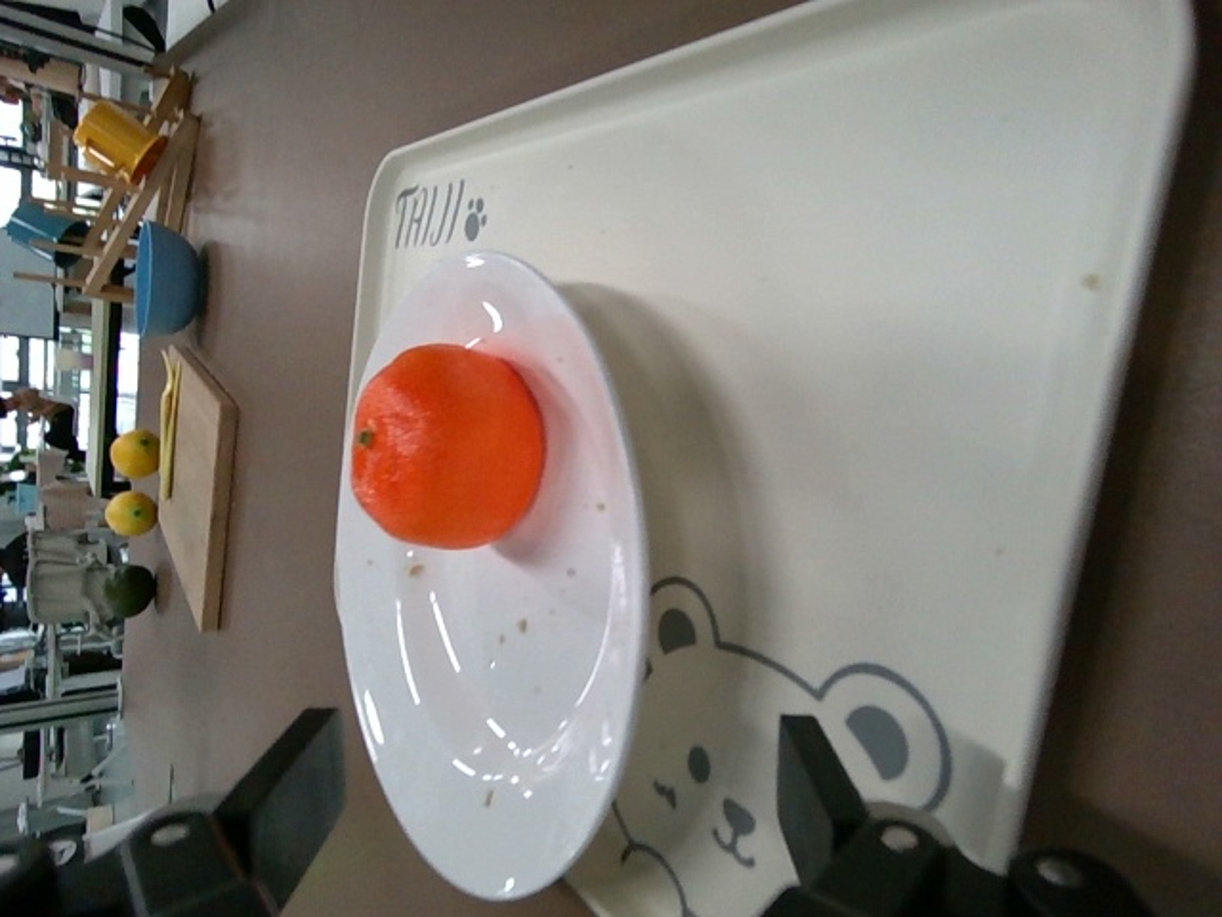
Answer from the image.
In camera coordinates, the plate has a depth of 305 mm.
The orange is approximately 66 mm in width.
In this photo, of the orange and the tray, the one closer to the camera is the tray.
